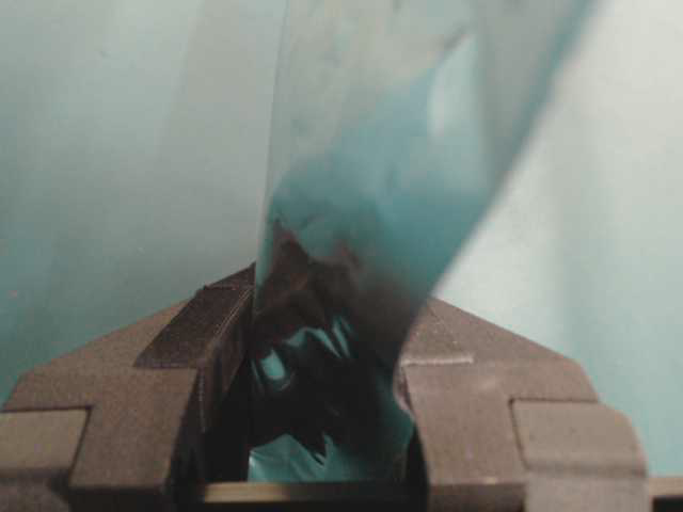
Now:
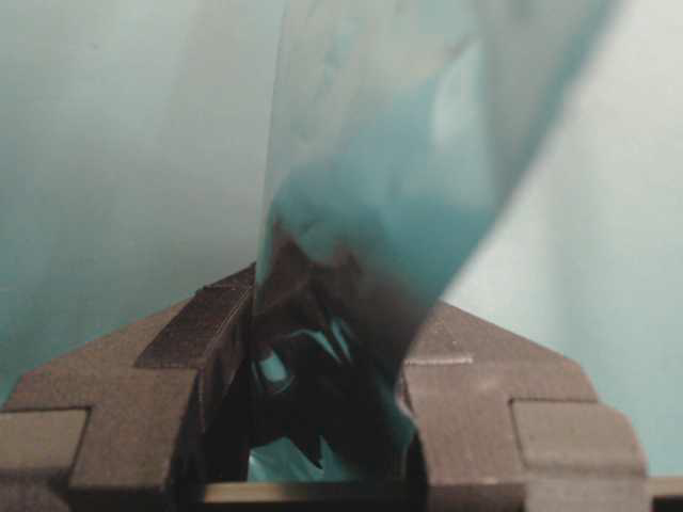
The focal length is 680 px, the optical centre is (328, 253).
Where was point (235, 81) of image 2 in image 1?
[237, 85]
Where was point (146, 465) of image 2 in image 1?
on the gripper
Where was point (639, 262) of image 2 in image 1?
[646, 265]
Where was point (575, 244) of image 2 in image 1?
[581, 247]
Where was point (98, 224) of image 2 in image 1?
[100, 229]
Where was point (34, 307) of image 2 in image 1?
[36, 312]
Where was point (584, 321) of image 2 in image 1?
[590, 325]
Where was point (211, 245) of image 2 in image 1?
[214, 250]
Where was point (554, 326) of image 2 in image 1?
[560, 330]
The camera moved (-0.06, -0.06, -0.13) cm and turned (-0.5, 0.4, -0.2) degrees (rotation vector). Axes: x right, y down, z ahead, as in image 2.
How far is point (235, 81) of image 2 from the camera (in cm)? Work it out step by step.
Same point in image 1: (237, 85)
Lens distortion: small
Corrected for the turn = (237, 85) rotated by (0.5, -0.4, 0.2) degrees = (233, 78)
Shift in y = 78 − 81 = -3 px, too small to triangulate
Depth ≈ 21.5 cm
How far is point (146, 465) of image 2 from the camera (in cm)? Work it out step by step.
Same point in image 1: it moves with the camera, so can't triangulate
Depth ≈ 8.1 cm
